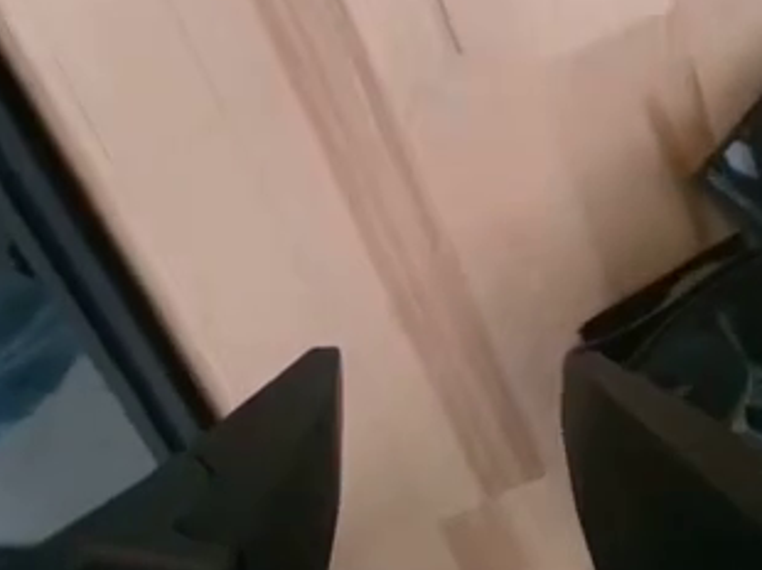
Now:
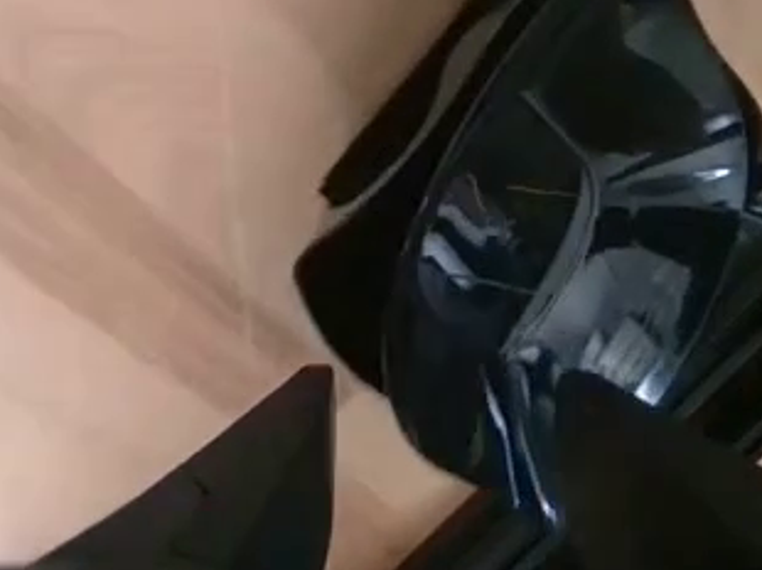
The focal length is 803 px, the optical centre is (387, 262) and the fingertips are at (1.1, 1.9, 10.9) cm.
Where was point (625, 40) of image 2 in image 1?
out of view
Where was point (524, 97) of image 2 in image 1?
[718, 314]
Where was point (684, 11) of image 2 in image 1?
out of view
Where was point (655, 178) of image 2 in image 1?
out of view
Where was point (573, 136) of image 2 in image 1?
[743, 347]
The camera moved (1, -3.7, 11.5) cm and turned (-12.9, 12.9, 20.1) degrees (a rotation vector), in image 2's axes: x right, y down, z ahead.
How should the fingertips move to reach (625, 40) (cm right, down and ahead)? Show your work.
Same point in image 1: out of view, so can't triangulate
Estimated depth ≈ 13.8 cm
Right of the camera = (x - centre x) · depth / focal length = (625 - 387) · 13.8 / 803 = 4.1 cm
Down from the camera = (y - centre y) · depth / focal length = (40 - 262) · 13.8 / 803 = -3.8 cm
Offset = (right, down, depth) - fingertips = (4.1, -3.8, 13.8) - (1.1, 1.9, 10.9) = (3.0, -5.7, 2.9) cm
Would closing now pinch that exact spot? no
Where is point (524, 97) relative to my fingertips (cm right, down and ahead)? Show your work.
Same point in image 1: (718, 314)
Lens distortion: small
Without the rotation = (718, 314) rotated by (12.9, -12.9, -20.1) degrees = (496, 55)
Shift in y = 55 - 97 = -42 px
Pixels from centre = 55 - 262 = -207 px
Depth = (focal length · move down - pixels from centre · move ahead) / shift = (803 · (-3.7) - (-207) · 11.5) / (-42) = (-2971.1 - (-2380.5)) / (-42) = -590.6 / (-42) = 14.1 cm
Right of the camera = (x - centre x) · depth / focal length = (524 - 387) · 14.1 / 803 = 2.4 cm
Down from the camera = (y - centre y) · depth / focal length = (97 - 262) · 14.1 / 803 = -2.9 cm
Offset = (right, down, depth) - fingertips = (2.4, -2.9, 14.1) - (1.1, 1.9, 10.9) = (1.3, -4.8, 3.2) cm
Would closing now pinch that exact spot? no
